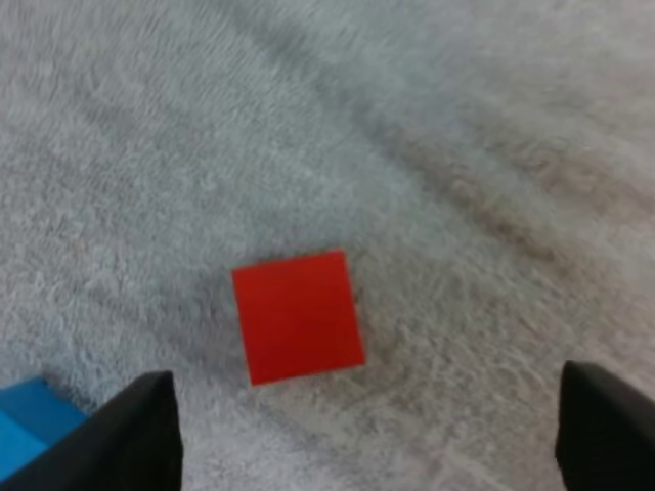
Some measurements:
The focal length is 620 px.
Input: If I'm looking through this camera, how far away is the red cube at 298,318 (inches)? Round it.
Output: 8
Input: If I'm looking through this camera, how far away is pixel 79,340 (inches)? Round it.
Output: 9
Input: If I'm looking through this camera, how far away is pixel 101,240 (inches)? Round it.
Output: 9
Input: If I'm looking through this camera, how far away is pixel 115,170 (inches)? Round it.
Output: 10
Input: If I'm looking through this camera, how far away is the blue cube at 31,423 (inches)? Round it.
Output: 8
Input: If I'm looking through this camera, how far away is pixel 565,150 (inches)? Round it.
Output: 10
